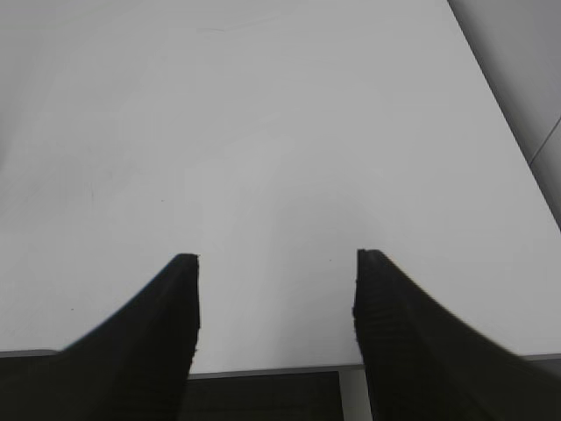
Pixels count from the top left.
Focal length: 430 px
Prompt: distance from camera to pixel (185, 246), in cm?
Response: 38.7 cm, roughly.

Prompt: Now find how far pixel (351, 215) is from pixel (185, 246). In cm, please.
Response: roughly 15.5 cm

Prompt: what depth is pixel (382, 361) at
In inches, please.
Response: Its depth is about 3.8 in.

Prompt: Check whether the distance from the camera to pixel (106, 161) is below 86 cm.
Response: Yes

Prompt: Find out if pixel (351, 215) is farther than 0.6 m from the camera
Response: No

